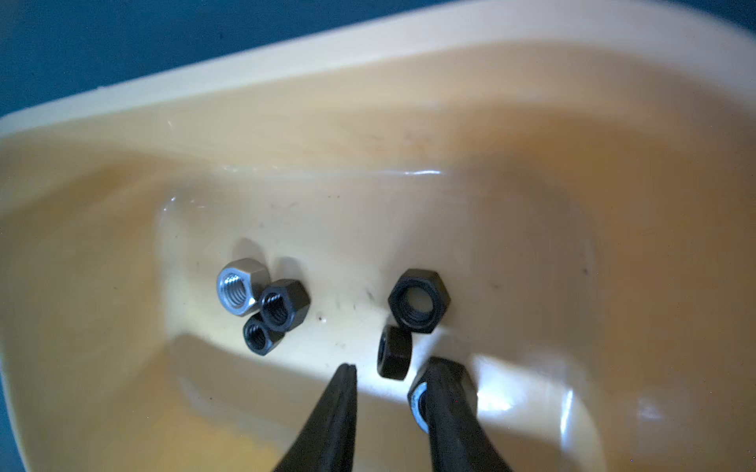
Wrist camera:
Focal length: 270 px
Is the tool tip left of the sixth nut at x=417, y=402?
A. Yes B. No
A
